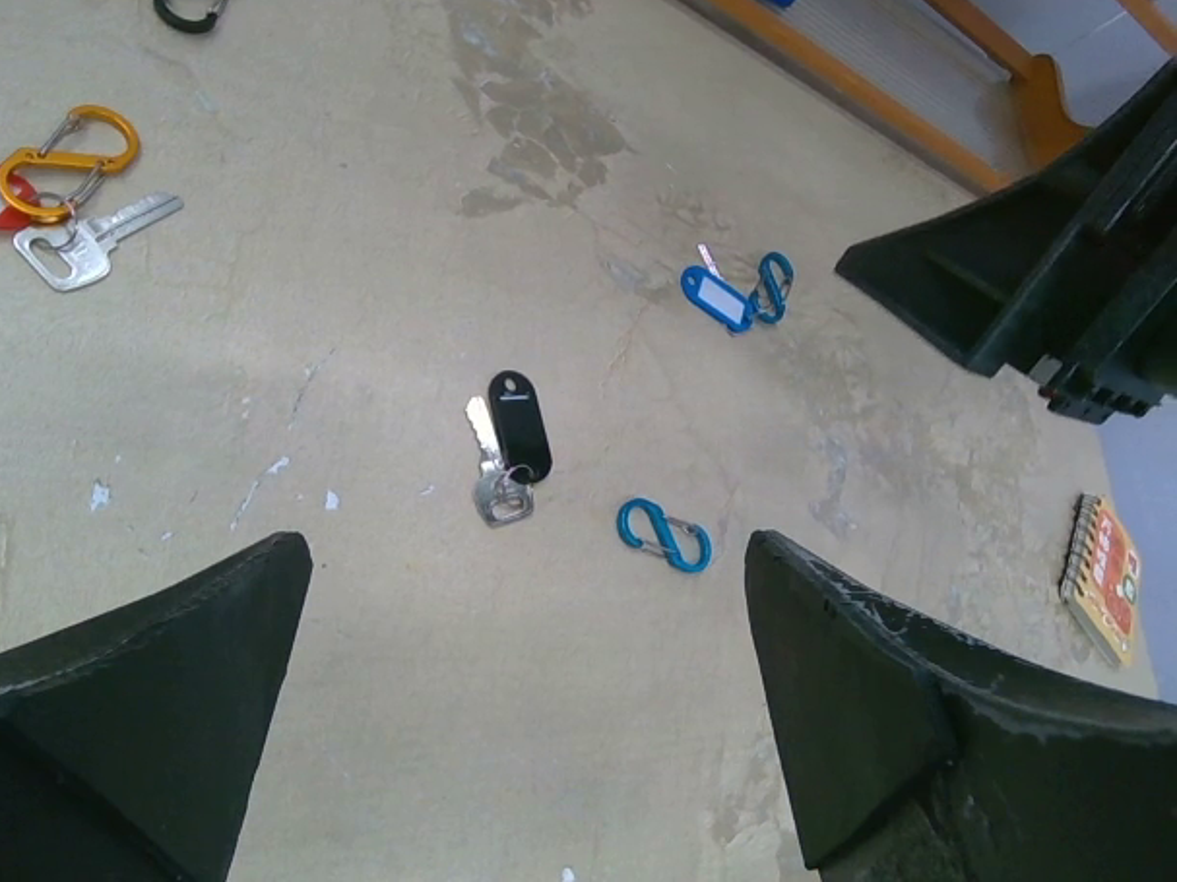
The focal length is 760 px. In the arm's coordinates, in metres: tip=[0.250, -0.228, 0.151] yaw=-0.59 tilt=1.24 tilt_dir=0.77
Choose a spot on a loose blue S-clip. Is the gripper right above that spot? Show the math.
Loose blue S-clip: pixel (664, 534)
Spot straight below the gripper: (327, 614)
Gap right in the image ≈ 0.146 m
Gap up in the image ≈ 0.042 m
Image right, in the arm's axes = (cos(yaw), sin(yaw)) = (cos(-0.59), sin(-0.59)) = (0.831, -0.556)
Image up, in the arm's axes = (-sin(yaw), cos(yaw)) = (0.556, 0.831)
Move = gap right · image right + gap up · image up = 0.146 · (0.831, -0.556) + 0.042 · (0.556, 0.831) = (0.145, -0.046) m
Goal = tip + move = (0.250, -0.228) + (0.145, -0.046) = (0.395, -0.274) m
Distance to move = √(0.145² + (-0.046)²) = 0.152 m
Lined up (within 0.02 m)? 0.152 ≥ 0.02, so no
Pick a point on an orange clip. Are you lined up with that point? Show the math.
Orange clip: pixel (53, 165)
Spot straight below the gripper: (327, 614)
Gap right in the image ≈ -0.106 m
Gap up in the image ≈ 0.135 m
Image right, in the arm's axes = (cos(yaw), sin(yaw)) = (cos(-0.59), sin(-0.59)) = (0.831, -0.556)
Image up, in the arm's axes = (-sin(yaw), cos(yaw)) = (0.556, 0.831)
Move = gap right · image right + gap up · image up = -0.106 · (0.831, -0.556) + 0.135 · (0.556, 0.831) = (-0.013, 0.171) m
Goal = tip + move = (0.250, -0.228) + (-0.013, 0.171) = (0.237, -0.057) m
Distance to move = √((-0.013)² + 0.171²) = 0.171 m
Lined up (within 0.02 m)? 0.171 ≥ 0.02, so no
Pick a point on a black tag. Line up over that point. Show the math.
Black tag: pixel (516, 427)
Spot straight below the gripper: (327, 614)
Gap right in the image ≈ 0.069 m
Gap up in the image ≈ 0.079 m
Image right, in the arm's axes = (cos(yaw), sin(yaw)) = (cos(-0.59), sin(-0.59)) = (0.831, -0.556)
Image up, in the arm's axes = (-sin(yaw), cos(yaw)) = (0.556, 0.831)
Move = gap right · image right + gap up · image up = 0.069 · (0.831, -0.556) + 0.079 · (0.556, 0.831) = (0.101, 0.027) m
Goal = tip + move = (0.250, -0.228) + (0.101, 0.027) = (0.351, -0.201) m
Distance to move = √(0.101² + 0.027²) = 0.105 m
Lined up before the move (within 0.02 m)? 0.105 ≥ 0.02, so no
